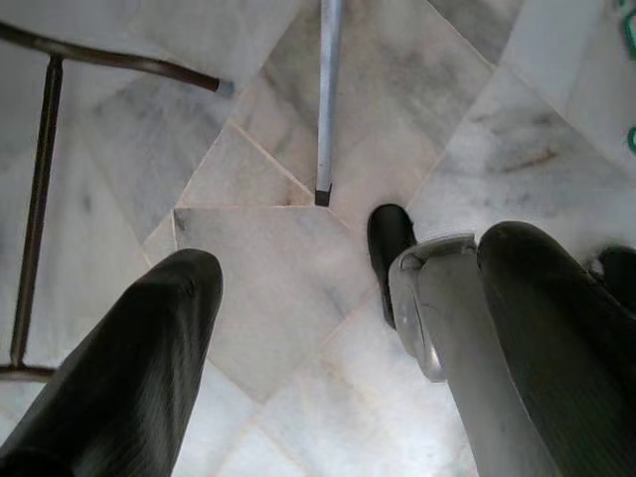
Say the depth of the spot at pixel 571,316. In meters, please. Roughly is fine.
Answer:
0.07 meters
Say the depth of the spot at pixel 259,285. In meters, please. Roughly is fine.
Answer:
0.64 meters
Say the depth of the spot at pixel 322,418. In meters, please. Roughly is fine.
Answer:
0.64 meters
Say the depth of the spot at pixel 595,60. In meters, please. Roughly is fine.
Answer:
0.60 meters
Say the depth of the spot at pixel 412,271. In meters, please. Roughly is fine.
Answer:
0.40 meters
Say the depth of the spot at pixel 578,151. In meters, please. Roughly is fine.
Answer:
0.60 meters
